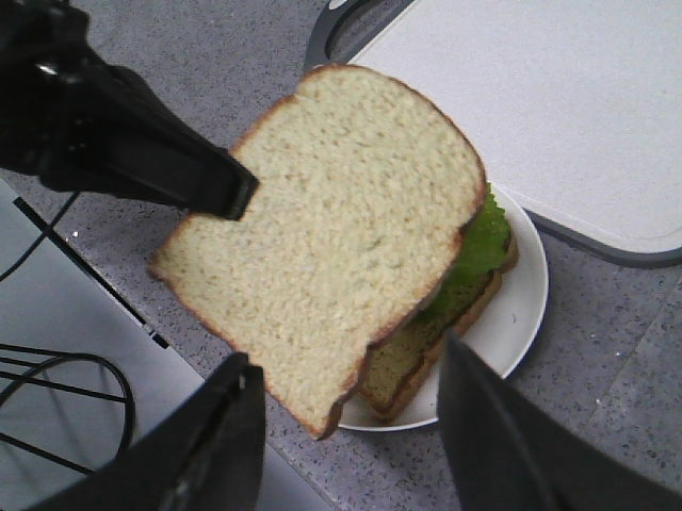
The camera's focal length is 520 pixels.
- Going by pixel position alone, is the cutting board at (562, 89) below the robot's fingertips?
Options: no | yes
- no
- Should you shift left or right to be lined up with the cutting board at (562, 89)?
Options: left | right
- right
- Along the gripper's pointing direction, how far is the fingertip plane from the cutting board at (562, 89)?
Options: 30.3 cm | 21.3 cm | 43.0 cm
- 30.3 cm
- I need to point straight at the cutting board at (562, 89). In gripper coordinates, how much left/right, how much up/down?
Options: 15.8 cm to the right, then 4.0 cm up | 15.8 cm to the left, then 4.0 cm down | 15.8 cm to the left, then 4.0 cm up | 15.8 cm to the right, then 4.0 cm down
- 15.8 cm to the right, then 4.0 cm up
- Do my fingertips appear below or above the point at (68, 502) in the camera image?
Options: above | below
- above
